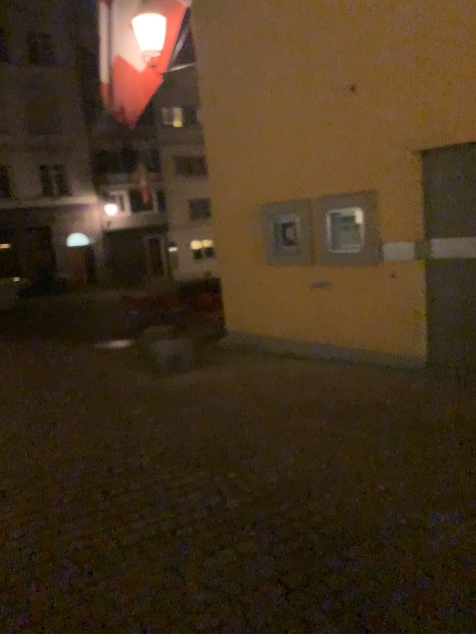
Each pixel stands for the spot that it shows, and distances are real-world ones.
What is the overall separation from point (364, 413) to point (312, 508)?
152 centimetres

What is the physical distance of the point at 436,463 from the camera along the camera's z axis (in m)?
3.28

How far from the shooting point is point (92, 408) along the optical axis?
16.4ft

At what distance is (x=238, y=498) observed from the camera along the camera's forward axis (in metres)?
3.06

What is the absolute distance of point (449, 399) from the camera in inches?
169

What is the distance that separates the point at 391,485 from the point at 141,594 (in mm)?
1524

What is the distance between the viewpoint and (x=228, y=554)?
8.27ft

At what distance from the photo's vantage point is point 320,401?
4672 mm

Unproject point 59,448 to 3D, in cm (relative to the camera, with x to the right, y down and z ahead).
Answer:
(-135, 106, 409)

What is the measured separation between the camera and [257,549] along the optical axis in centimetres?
254

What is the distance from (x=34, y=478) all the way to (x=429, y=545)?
2.51 metres

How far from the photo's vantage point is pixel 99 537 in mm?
2756

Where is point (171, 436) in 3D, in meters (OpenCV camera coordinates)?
(-0.51, 0.97, 4.13)

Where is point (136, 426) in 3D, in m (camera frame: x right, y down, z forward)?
(-0.83, 0.96, 4.42)

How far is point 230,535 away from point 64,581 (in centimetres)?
80

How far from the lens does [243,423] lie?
14.1ft
